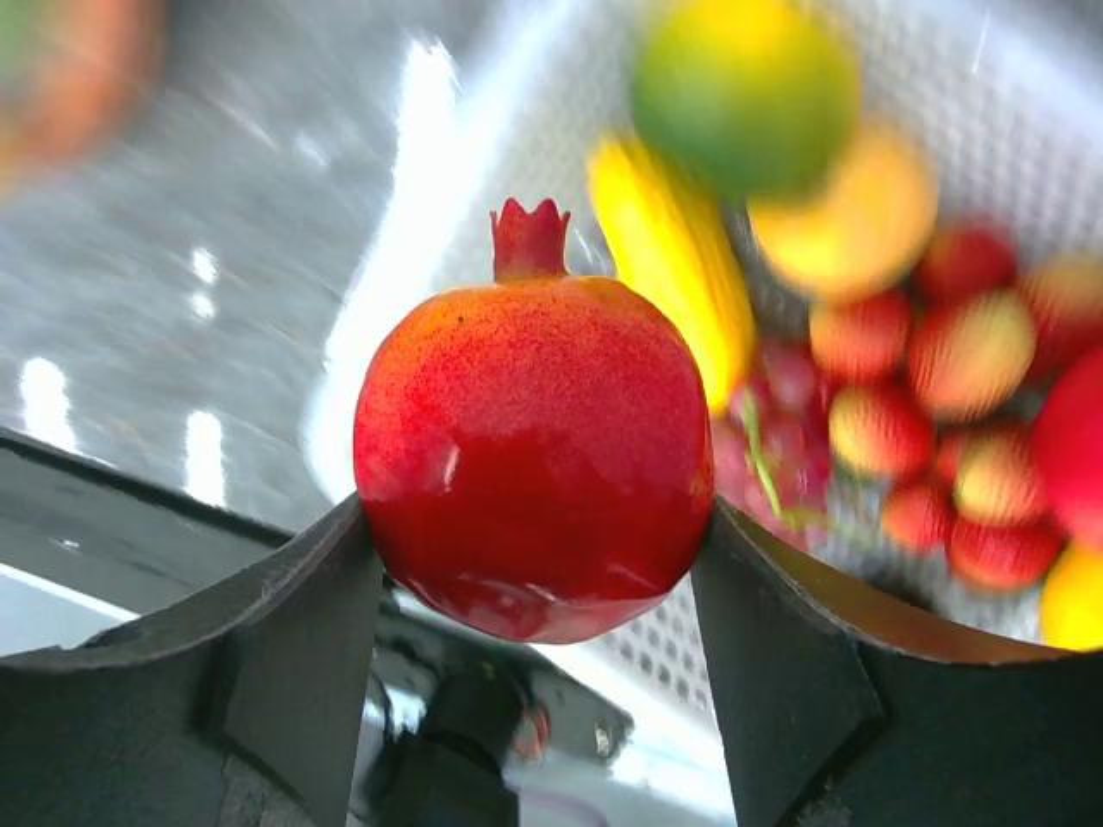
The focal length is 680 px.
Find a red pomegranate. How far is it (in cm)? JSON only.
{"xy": [535, 414], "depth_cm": 11.1}
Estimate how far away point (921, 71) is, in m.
0.194
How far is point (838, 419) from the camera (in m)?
0.260
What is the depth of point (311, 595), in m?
0.095
